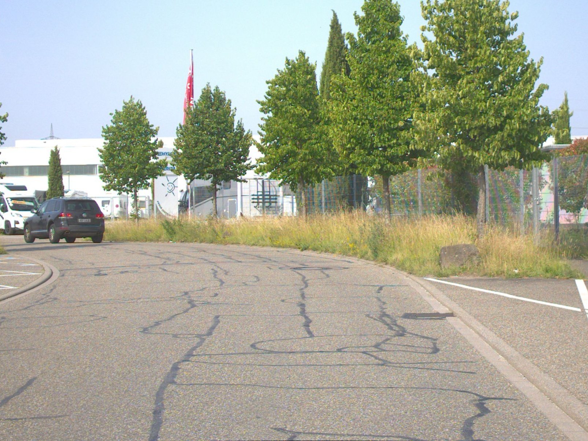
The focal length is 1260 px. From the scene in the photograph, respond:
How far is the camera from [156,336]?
43.6ft

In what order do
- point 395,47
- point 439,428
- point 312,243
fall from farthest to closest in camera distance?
point 312,243 > point 395,47 > point 439,428

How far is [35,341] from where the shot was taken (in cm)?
1337

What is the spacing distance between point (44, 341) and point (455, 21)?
38.4ft

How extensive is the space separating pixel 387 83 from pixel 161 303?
1355 cm

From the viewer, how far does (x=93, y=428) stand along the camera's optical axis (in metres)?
8.22

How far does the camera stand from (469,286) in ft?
64.2

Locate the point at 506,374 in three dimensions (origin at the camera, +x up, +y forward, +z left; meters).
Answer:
(-1.31, 10.72, -1.81)

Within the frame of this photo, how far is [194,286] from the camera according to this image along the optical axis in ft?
67.0

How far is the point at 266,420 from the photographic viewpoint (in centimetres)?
856

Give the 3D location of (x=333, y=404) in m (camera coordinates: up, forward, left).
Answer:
(-1.34, 9.24, -0.29)

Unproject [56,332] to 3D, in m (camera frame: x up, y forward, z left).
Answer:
(-1.26, 14.23, 2.68)

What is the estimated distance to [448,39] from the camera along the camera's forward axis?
22.7 metres

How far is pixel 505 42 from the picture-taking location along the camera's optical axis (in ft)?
74.9

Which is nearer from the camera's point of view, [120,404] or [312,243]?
[120,404]

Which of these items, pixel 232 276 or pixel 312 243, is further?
pixel 312 243

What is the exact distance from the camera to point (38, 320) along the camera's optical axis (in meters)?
15.7

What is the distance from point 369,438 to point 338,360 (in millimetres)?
3677

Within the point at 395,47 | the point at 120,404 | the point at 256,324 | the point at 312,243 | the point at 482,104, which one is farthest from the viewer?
the point at 312,243

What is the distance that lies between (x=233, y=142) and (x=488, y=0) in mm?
23274

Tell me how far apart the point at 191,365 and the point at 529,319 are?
4.97m

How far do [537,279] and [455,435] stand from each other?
41.0 feet

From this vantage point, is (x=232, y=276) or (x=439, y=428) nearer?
(x=439, y=428)
